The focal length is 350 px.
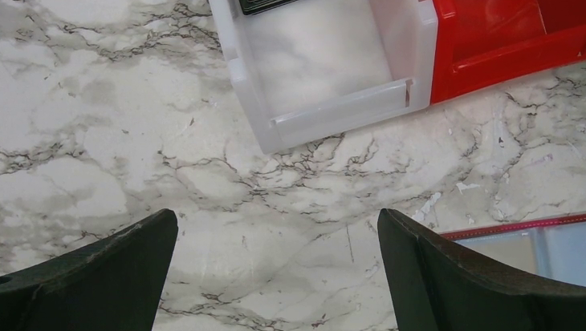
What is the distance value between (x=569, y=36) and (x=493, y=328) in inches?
9.21

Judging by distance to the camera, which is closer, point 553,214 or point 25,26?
point 553,214

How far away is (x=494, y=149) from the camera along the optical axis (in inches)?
10.46

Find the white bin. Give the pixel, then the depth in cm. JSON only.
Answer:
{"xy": [337, 113], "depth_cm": 23.2}

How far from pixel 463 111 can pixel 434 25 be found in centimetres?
9.9

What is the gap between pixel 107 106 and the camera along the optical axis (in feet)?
0.924

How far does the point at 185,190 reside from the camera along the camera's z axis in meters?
0.278

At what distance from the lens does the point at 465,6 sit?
10.44 inches

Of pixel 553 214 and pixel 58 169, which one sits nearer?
pixel 553 214

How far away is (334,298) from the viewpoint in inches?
10.67

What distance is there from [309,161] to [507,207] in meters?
0.157

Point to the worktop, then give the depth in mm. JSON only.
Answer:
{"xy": [72, 97], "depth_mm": 283}

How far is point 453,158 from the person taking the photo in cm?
26.7

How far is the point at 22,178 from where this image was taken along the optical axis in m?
0.285

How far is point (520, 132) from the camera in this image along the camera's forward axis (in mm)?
265

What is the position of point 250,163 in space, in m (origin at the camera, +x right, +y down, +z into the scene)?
(-0.034, -0.001, 0.275)

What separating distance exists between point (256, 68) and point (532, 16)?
214 millimetres

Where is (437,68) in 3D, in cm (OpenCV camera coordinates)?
(9.0, -6.0, 21.5)
